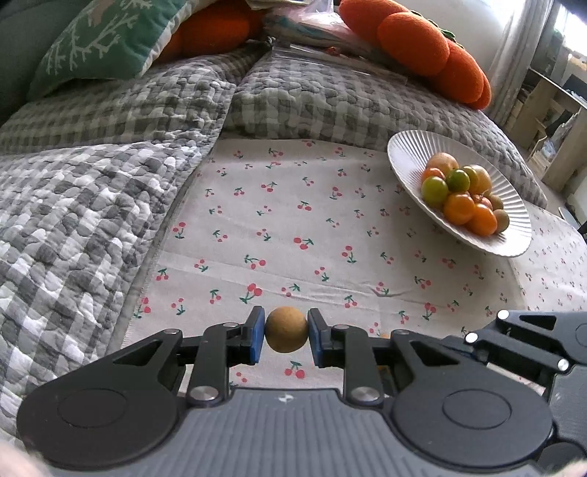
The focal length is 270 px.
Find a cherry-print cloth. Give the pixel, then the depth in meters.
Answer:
(293, 219), 0.256 meters

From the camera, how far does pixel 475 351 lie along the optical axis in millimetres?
117

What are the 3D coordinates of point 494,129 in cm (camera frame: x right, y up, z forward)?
(38.7, 22.5, 35.7)

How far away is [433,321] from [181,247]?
22.7cm

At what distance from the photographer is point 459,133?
0.322 metres

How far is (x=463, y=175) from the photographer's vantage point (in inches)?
9.01

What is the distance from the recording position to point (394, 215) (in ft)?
0.899

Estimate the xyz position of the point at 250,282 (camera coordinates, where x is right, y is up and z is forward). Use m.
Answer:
(-0.027, -0.025, 0.213)

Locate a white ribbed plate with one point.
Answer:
[407, 146]

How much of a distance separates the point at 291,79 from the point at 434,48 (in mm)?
256

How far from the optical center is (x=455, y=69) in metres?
0.321

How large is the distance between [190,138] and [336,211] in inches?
6.96

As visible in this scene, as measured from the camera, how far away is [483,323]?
20.5 centimetres

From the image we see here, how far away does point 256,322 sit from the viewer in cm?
11.7

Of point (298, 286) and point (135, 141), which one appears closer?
point (298, 286)

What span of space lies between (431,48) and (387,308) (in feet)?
1.358

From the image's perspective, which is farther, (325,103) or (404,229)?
(325,103)

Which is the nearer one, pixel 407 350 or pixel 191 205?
pixel 407 350

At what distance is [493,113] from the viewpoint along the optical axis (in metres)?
1.555
